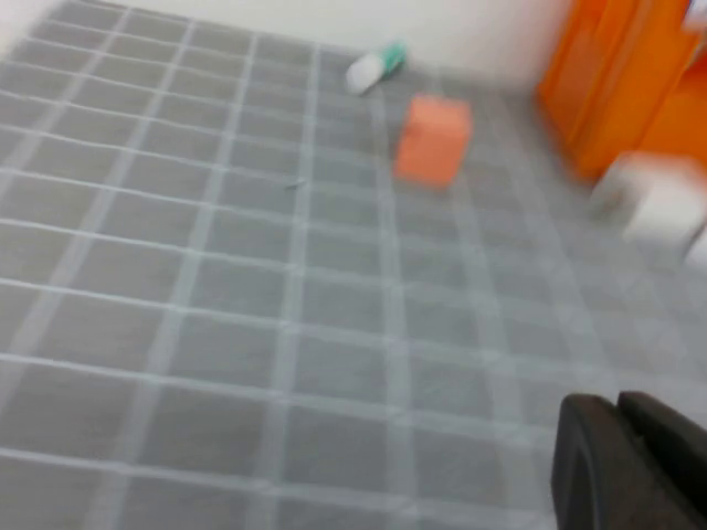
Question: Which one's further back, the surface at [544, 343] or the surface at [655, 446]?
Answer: The surface at [544, 343]

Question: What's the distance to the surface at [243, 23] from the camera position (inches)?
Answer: 22.6 in

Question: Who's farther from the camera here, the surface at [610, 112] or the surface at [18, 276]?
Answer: The surface at [610, 112]

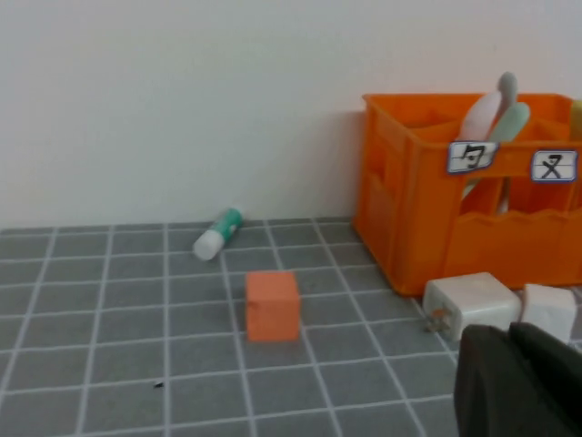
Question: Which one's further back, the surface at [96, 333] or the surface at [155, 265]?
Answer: The surface at [155, 265]

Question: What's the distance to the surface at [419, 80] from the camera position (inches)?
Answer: 21.4 in

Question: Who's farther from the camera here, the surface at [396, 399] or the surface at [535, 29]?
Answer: The surface at [535, 29]

